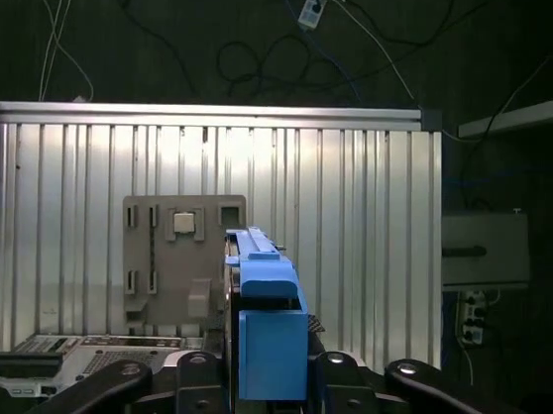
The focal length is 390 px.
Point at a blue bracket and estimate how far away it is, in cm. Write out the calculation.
Location: (274, 335)
Edge pixels: (239, 317), (306, 310)
Span in the image = sqrt((306 - 239)^2 + (317 - 310)^2) = 67 px
Actual span ≈ 2.0 cm
Depth = focal length * actual span / span in the image = 390 * 2.0 / 67 = 11.6 cm
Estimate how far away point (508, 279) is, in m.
1.146
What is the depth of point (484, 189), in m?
1.555
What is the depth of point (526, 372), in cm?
152.2
